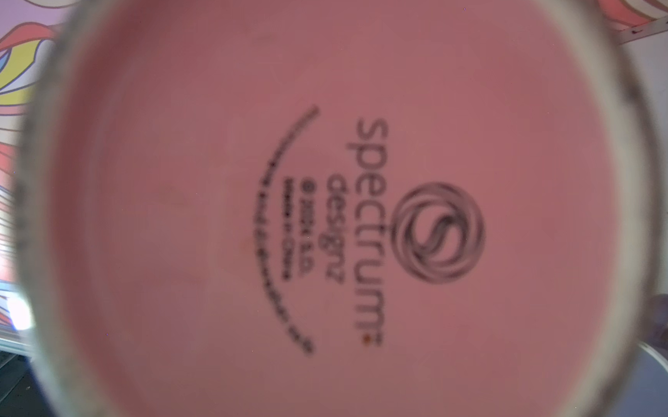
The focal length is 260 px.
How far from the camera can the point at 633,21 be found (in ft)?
1.201

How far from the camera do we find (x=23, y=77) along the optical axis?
20.65 inches

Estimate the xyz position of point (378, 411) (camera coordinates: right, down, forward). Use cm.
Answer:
(1.0, 4.1, 5.6)

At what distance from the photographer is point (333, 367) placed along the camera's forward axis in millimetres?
53

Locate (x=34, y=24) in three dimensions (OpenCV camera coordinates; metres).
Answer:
(-0.603, -0.348, 0.513)

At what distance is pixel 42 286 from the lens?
4.0 centimetres

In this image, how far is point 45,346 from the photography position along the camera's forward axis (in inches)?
1.52

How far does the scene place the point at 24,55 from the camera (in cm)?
51.8

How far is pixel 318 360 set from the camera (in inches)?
2.01

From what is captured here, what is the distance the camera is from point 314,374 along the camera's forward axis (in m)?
0.053

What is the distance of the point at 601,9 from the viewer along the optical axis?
0.376m

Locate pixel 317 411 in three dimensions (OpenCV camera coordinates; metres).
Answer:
(-0.003, 0.040, 0.054)
